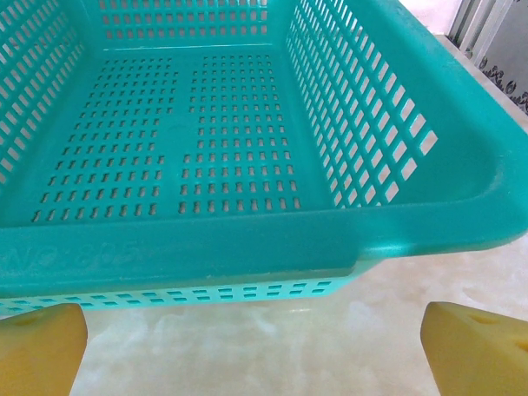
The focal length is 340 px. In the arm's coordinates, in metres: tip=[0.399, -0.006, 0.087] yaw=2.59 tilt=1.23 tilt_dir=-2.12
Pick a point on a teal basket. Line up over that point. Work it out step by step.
Teal basket: at (205, 140)
Going straight down, the gripper lands at: (255, 320)
Offset right in the picture ≈ -0.036 m
Offset up in the picture ≈ 0.167 m
Picture right, in the arm's axes = (cos(yaw), sin(yaw)) = (cos(2.59), sin(2.59)) = (-0.852, 0.524)
Picture up, in the arm's axes = (-sin(yaw), cos(yaw)) = (-0.524, -0.852)
Move = offset right · picture right + offset up · picture up = -0.036 · (-0.852, 0.524) + 0.167 · (-0.524, -0.852) = (-0.057, -0.161) m
New position = tip + move = (0.399, -0.006) + (-0.057, -0.161) = (0.342, -0.167) m
Length of the move = √((-0.057)² + (-0.161)²) = 0.171 m
Already lined up (within 0.02 m)? 0.171 ≥ 0.02, so no
